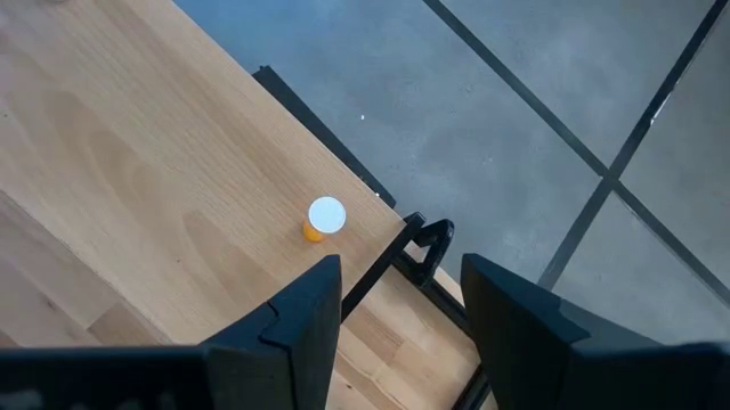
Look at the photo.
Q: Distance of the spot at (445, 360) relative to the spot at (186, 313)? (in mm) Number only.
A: 335
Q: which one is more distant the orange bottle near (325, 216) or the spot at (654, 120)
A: spot at (654, 120)
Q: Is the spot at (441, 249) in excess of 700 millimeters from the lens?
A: No
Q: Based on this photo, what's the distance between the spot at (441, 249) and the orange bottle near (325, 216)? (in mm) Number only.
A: 241
